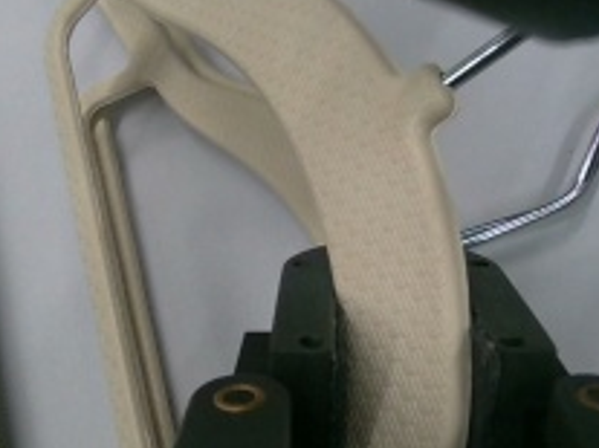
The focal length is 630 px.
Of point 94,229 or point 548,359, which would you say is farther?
point 94,229

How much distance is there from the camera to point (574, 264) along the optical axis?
0.124m

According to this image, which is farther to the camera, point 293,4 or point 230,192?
point 230,192

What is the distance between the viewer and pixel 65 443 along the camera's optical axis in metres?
0.140

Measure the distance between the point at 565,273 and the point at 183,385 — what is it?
84mm

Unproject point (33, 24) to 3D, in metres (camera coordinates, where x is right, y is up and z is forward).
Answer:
(-0.079, 0.059, 0.192)

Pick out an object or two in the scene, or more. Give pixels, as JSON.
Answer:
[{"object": "hanger", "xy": [389, 192]}]

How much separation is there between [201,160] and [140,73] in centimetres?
2.9

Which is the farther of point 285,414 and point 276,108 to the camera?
point 276,108

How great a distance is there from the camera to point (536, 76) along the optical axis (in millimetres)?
141

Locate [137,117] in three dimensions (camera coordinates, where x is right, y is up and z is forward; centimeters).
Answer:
(-4.2, 2.8, 16.8)

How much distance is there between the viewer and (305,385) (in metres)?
0.072

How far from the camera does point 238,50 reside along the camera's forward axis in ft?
0.321

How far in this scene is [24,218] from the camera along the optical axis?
167 mm

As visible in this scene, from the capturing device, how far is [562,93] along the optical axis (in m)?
0.138

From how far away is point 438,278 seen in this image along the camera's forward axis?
0.079m

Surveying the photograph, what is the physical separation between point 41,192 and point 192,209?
4.5 centimetres
